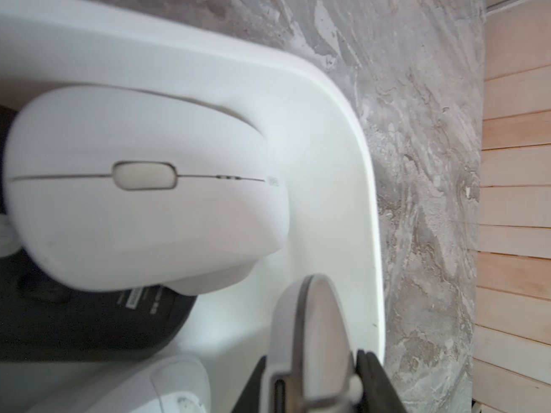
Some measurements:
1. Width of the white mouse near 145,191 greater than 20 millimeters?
yes
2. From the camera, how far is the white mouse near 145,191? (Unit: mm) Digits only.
81
